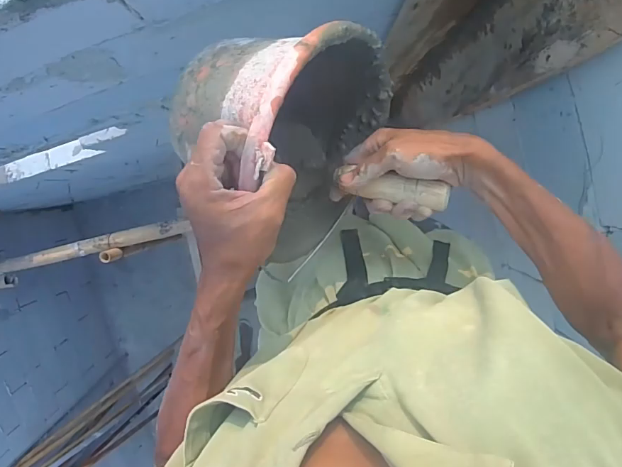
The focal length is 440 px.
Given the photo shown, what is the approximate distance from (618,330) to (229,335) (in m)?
0.352

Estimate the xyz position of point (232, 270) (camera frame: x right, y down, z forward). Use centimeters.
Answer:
(-6.3, 3.1, 34.8)

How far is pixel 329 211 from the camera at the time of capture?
0.513m

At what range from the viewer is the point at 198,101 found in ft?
1.268

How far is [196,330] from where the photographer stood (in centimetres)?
36.8

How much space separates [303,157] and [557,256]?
296 millimetres

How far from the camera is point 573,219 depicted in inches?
14.08

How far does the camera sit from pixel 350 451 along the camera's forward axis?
0.225 m

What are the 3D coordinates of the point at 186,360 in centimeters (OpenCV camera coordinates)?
(-11.3, 11.8, 37.7)

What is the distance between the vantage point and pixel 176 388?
387 mm

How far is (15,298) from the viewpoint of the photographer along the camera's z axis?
7.495ft

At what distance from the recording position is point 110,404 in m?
2.632

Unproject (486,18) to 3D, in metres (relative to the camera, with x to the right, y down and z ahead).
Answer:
(0.298, -0.358, 0.635)

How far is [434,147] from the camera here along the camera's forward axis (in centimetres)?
38.9
